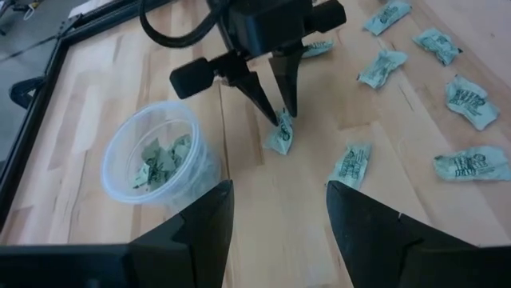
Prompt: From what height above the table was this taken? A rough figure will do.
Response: About 25 centimetres.

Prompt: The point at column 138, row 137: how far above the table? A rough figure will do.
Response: About 7 centimetres.

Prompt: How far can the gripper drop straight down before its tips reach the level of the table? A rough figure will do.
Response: About 15 centimetres.

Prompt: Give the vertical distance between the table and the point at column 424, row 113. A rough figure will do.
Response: About 0 centimetres.

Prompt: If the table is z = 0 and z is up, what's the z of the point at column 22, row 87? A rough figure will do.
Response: About 3 centimetres.

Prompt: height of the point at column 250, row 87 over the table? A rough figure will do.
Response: About 6 centimetres.

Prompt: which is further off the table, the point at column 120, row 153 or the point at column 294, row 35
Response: The point at column 294, row 35.

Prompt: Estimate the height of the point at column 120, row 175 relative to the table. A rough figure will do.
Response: About 7 centimetres.

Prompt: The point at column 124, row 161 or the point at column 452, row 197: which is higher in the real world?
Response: The point at column 124, row 161.

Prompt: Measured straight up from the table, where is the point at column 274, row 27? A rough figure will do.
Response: About 13 centimetres.

